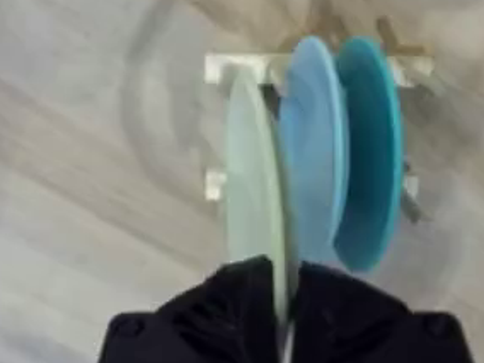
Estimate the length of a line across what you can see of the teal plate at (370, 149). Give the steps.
Actual size ~ 10.4 cm
Opposite edges: (368, 38), (368, 270)
Size in the image = 270 - 38 = 232 px
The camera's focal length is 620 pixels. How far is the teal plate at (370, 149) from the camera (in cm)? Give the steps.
Depth = focal length * actual size / size in the image = 620 * 10.4 / 232 = 27.8 cm
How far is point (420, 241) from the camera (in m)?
0.400
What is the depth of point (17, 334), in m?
0.409
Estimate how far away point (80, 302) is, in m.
0.403
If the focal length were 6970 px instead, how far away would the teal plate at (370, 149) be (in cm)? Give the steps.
Depth = focal length * actual size / size in the image = 6970 * 10.4 / 232 = 312.4 cm
